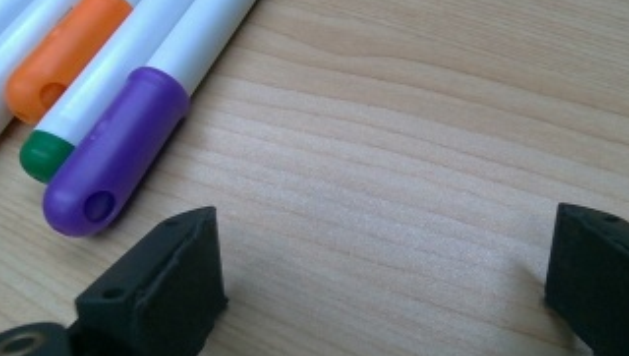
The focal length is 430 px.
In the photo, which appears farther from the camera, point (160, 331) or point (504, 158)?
point (504, 158)

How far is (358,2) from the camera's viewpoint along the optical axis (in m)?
0.157

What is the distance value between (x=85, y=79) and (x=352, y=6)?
0.091 meters

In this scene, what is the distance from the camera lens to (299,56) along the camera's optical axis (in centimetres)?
14.4

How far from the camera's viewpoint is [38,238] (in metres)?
0.114

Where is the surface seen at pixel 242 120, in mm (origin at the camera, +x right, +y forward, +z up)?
(-21, 131, 17)

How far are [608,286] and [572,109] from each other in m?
0.077

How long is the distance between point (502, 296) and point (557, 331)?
0.046 ft

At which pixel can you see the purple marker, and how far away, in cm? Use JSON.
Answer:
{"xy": [116, 164], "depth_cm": 10.5}

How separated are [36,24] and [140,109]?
0.054m

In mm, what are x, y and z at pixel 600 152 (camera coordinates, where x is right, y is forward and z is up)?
(83, 117, 7)

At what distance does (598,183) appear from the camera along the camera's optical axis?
0.367 ft

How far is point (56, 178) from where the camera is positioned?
0.102 metres

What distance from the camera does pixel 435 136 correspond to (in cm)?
12.4

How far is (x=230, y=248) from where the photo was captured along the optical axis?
4.31 inches

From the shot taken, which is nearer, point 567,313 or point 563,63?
point 567,313

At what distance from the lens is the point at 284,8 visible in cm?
15.7

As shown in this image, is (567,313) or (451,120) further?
(451,120)
